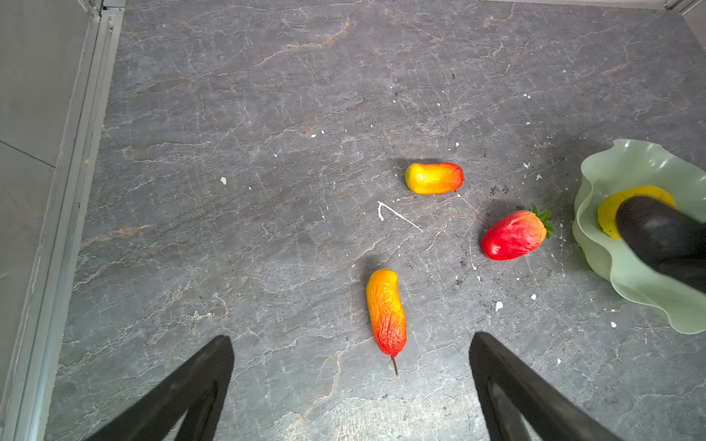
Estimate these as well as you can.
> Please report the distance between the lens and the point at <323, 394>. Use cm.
26.1 cm
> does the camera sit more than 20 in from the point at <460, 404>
no
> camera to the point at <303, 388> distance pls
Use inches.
10.3 in
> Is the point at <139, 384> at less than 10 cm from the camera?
no
